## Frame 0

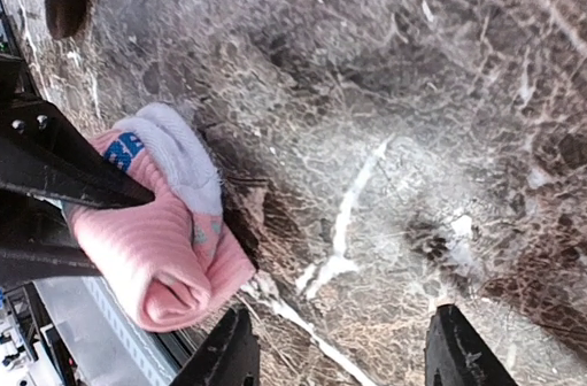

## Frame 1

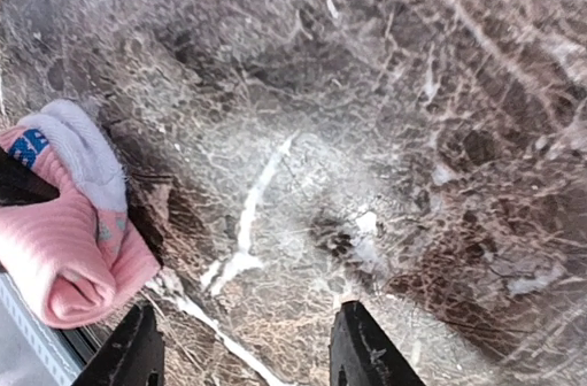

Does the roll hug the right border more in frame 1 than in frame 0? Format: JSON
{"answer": "no"}
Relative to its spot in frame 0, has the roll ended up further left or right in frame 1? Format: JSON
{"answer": "left"}
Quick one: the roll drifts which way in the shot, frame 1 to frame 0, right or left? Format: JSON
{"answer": "right"}
